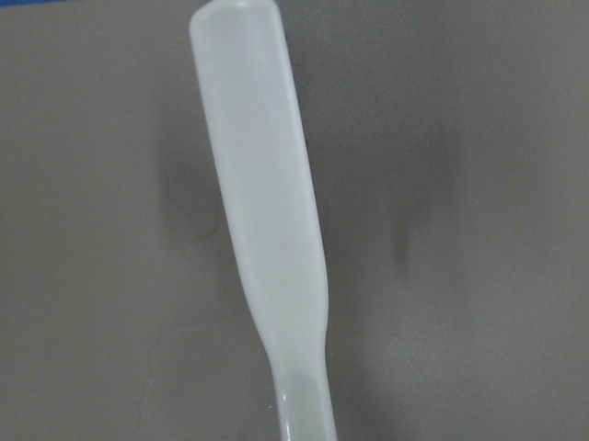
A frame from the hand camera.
(1) Is the spot at pixel <44, 276> or the spot at pixel <259, 318> the nearer one?
Solution: the spot at pixel <259, 318>
(2) Is the spot at pixel <464, 389> less than 100 millimeters away from where the picture was taken? True or false?
Solution: false
(3) I need the actual distance from the spot at pixel <452, 187> to the spot at pixel <259, 318>, not the on-screen one. Measure in millimetres.
Solution: approximately 121 millimeters
(4) Estimate the camera's range to the spot at pixel <452, 187>. Measure in millimetres.
Solution: approximately 225 millimeters
